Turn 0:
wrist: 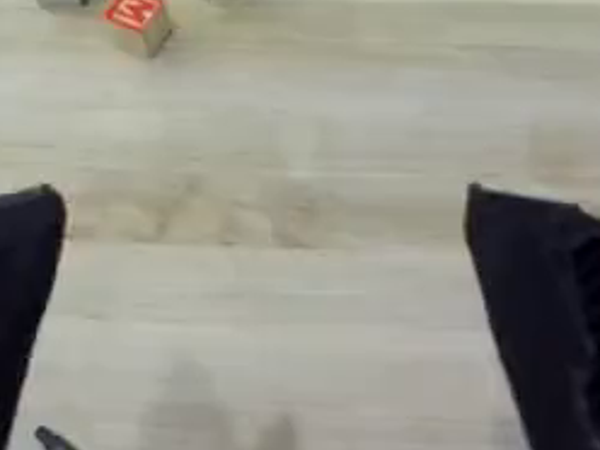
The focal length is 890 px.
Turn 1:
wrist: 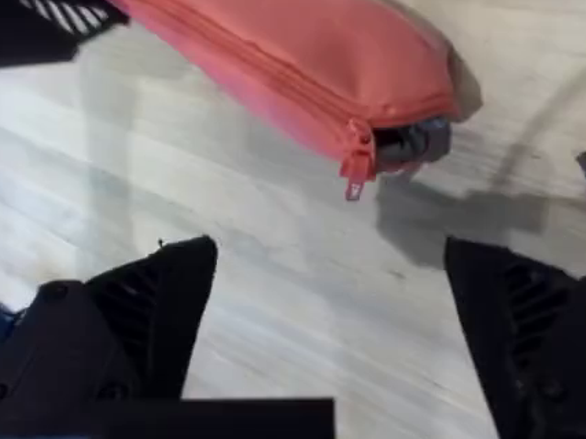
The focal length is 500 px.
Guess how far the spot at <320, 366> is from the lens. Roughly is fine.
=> roughly 38 cm
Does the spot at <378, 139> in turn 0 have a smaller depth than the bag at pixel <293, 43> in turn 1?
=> no
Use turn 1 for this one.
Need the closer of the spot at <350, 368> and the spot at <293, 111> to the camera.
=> the spot at <293, 111>
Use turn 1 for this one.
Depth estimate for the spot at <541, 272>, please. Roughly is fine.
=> roughly 14 cm
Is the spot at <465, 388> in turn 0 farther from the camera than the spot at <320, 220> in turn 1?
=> yes
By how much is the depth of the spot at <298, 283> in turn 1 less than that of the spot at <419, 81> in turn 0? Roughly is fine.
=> 19 cm
